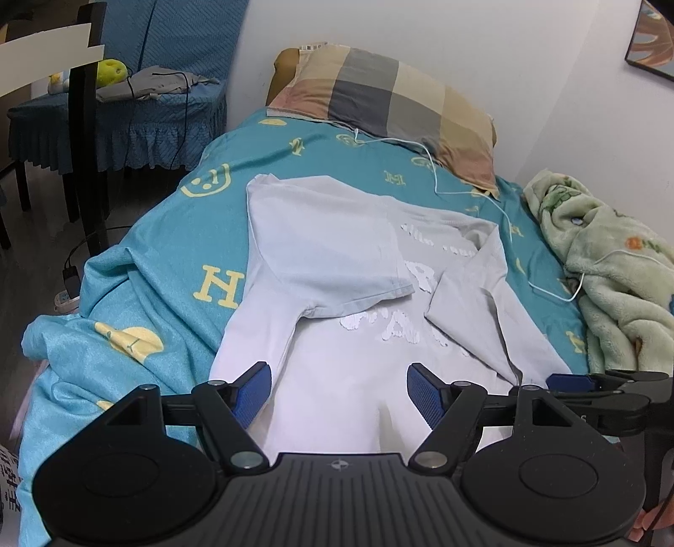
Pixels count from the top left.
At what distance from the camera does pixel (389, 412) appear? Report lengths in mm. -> Around 222 millimetres.
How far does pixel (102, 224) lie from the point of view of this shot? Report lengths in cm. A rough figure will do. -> 60 centimetres or so.
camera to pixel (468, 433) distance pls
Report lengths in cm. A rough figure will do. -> Maybe 7 centimetres.
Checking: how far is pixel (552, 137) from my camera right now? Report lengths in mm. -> Approximately 1000 millimetres.
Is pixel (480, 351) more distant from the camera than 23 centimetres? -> yes
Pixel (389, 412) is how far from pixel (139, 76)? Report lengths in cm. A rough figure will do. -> That's roughly 105 centimetres.
